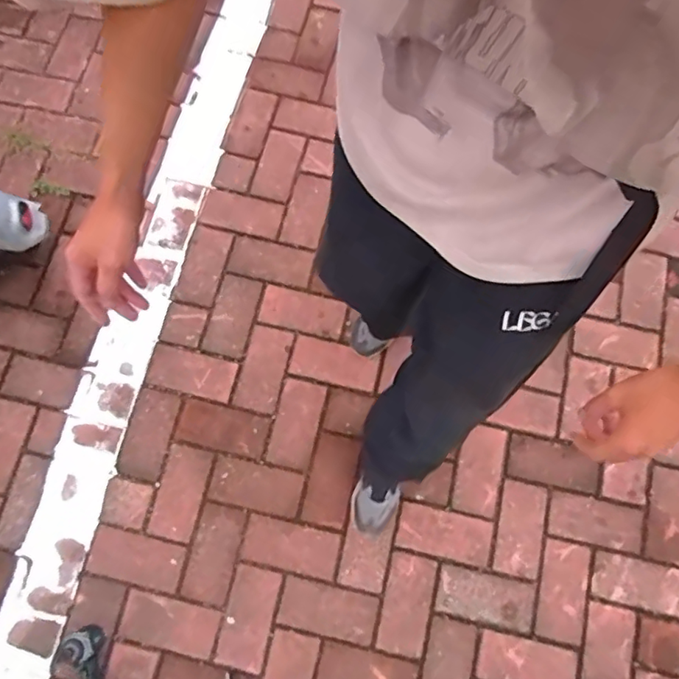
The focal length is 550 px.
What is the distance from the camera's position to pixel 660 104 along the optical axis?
297 mm

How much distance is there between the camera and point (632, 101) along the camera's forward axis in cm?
31.5

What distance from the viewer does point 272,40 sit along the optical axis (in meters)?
1.77

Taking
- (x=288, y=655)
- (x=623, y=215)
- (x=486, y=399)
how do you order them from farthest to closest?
(x=288, y=655) → (x=486, y=399) → (x=623, y=215)

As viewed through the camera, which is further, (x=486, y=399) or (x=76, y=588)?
(x=76, y=588)

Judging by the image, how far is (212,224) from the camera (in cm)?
156.3

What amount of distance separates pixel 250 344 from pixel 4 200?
25.10 inches

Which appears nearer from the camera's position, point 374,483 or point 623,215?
point 623,215

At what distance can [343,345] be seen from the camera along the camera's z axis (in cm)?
145.8

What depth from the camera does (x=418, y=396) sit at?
746mm

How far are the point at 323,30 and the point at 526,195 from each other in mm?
1562

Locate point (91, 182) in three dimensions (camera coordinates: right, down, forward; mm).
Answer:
(-697, -436, 1550)

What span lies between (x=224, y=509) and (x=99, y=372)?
19.17 inches

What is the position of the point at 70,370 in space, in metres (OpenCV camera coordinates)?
(-0.703, 0.082, 1.397)

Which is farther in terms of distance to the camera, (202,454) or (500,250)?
(202,454)

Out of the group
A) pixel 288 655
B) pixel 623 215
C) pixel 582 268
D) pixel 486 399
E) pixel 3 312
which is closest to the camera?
pixel 623 215

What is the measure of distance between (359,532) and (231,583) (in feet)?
1.07

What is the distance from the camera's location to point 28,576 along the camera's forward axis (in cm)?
122.9

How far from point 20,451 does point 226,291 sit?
2.153 feet

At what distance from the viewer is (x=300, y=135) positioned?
1.66 meters

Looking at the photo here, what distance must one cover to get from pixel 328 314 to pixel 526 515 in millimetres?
711

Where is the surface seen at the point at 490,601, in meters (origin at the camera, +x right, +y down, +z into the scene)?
(0.354, 0.620, 1.274)

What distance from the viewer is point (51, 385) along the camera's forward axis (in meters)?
1.39
